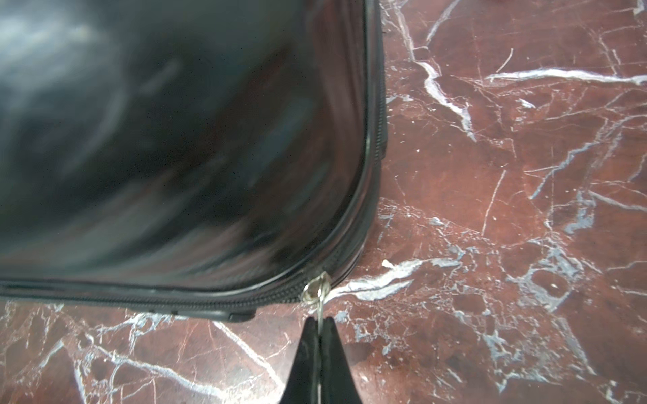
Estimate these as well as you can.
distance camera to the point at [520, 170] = 19.6 centimetres
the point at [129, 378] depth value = 21.3 centimetres
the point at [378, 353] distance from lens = 17.3 centimetres
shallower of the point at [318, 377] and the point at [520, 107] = the point at [318, 377]
